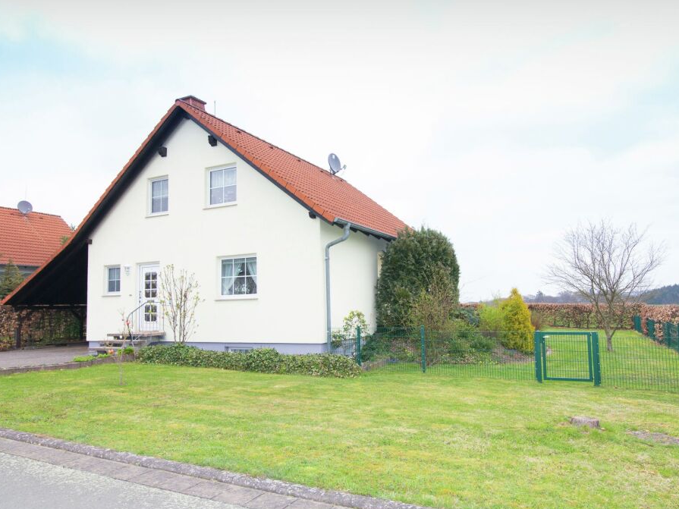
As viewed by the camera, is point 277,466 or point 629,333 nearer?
point 277,466

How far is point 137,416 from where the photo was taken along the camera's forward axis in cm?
724

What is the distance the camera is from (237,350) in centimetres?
1365

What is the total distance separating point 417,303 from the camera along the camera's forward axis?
13.9 m

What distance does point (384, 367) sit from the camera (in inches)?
502

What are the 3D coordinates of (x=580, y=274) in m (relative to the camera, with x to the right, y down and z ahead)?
(9.51, 0.78, 19.55)

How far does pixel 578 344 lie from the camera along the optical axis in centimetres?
1100

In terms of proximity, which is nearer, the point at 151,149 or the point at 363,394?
the point at 363,394

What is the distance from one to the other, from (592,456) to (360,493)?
104 inches

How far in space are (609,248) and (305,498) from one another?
60.1 feet

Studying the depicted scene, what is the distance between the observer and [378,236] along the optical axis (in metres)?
15.9

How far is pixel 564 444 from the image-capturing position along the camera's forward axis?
5593 mm

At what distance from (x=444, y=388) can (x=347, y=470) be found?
5.39m

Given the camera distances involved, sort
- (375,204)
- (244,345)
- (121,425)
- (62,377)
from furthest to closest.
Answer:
(375,204) > (244,345) > (62,377) > (121,425)

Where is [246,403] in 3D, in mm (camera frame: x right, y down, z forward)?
(-1518, 2437, 8235)

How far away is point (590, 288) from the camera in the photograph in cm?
1918

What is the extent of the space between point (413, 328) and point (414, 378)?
9.15 feet

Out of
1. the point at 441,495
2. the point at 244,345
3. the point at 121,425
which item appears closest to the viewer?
the point at 441,495

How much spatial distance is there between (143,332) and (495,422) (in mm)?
11671

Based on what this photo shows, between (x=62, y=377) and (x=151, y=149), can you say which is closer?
(x=62, y=377)

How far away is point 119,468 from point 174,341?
10080 millimetres

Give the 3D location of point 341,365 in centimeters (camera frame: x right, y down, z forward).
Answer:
(6, 253, 1144)

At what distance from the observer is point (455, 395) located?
29.1 feet
